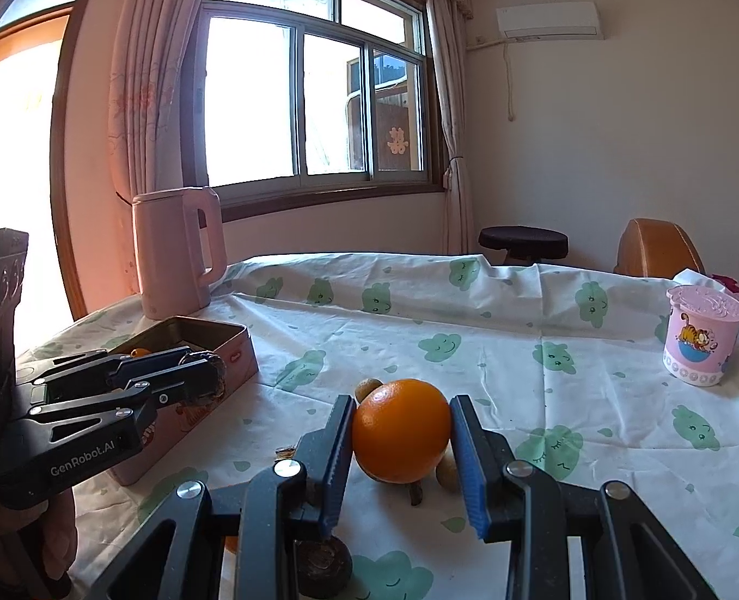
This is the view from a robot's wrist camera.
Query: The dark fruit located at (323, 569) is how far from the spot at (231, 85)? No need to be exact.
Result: 65 in
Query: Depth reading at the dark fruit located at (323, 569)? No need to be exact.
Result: 5 in
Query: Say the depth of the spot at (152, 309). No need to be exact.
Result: 20 in
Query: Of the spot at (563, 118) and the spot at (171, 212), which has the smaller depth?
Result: the spot at (171, 212)
